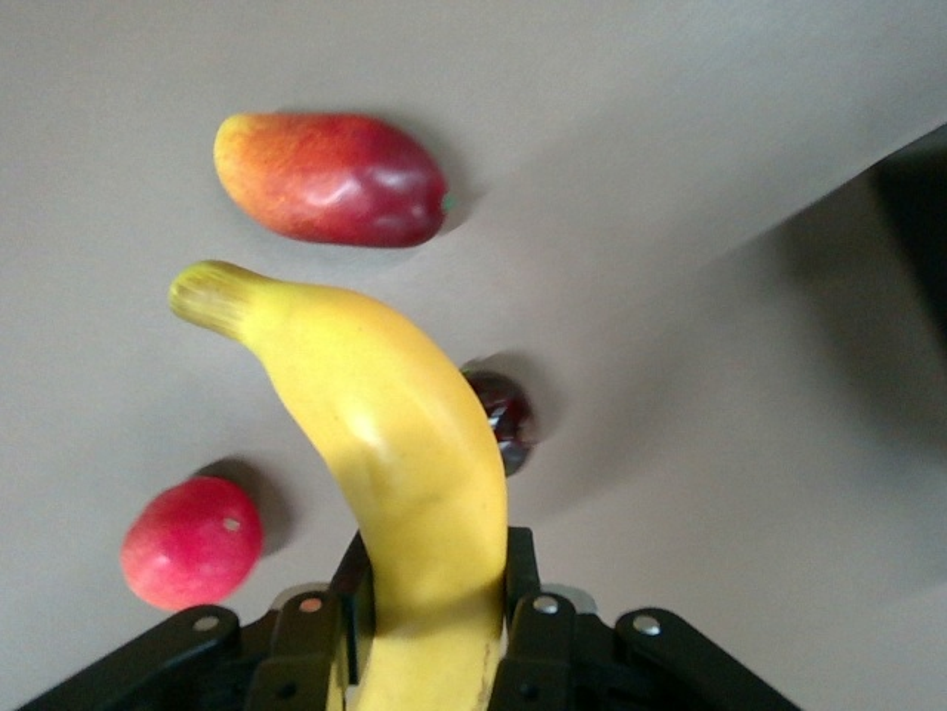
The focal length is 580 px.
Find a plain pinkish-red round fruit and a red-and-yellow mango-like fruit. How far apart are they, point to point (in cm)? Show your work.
Plain pinkish-red round fruit: pixel (193, 539), depth ≈ 32.8 cm
Red-and-yellow mango-like fruit: pixel (333, 178), depth ≈ 26.8 cm
Offset in the image plane ≈ 21.1 cm
Depth offset = 32.8 − 26.8 = 6.0 cm
Total distance = √(offset in the image plane² + depth offset²) = √(21.1² + 6.0²) = 21.9 cm
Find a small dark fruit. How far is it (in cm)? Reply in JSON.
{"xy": [503, 415], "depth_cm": 30.5}
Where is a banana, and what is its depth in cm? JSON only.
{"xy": [385, 443], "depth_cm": 12.1}
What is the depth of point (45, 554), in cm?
41.3
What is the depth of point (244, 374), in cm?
36.2
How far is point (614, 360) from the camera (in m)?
0.34
